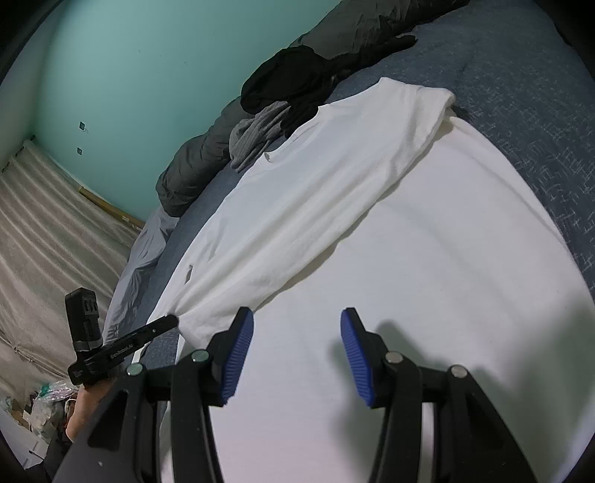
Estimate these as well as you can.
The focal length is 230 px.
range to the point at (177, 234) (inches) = 36.7
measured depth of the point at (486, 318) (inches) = 3.3
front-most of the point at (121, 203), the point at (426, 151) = point at (426, 151)
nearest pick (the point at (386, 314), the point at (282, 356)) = point at (386, 314)
